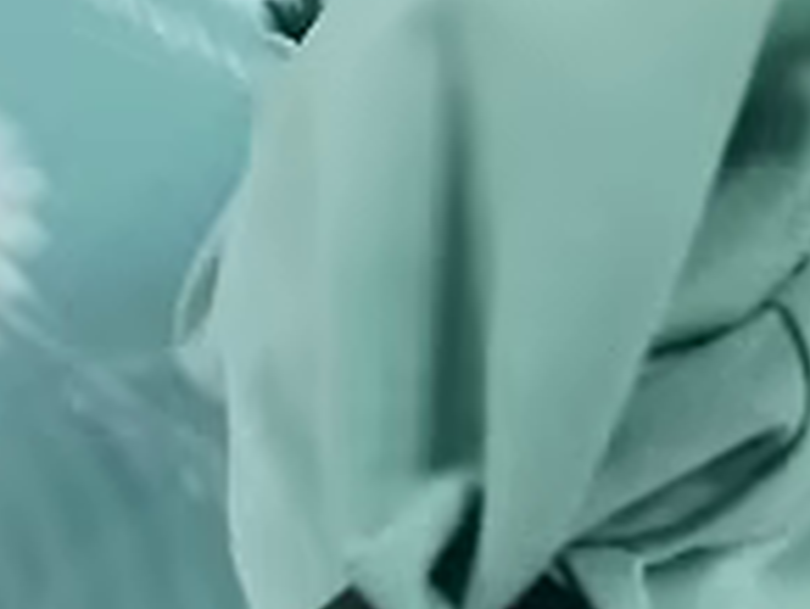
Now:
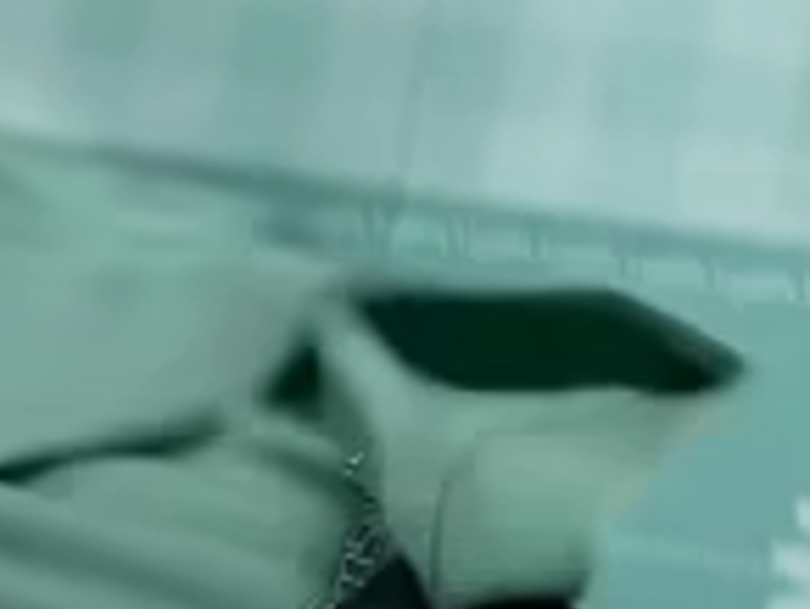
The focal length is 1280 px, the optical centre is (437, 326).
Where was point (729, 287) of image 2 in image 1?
out of view
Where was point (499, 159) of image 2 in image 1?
out of view
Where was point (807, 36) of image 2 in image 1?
out of view
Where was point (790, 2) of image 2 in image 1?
out of view
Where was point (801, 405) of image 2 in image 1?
out of view
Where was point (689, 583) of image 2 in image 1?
out of view
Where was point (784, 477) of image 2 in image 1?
out of view
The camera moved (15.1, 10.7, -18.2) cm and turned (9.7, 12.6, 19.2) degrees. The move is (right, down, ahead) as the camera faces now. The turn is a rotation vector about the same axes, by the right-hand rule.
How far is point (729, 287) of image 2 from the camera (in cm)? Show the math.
Same point in image 1: out of view, so can't triangulate
Depth by eye: about 52.6 cm
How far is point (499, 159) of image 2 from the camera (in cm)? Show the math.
Same point in image 1: out of view, so can't triangulate
Depth by eye: about 54.9 cm
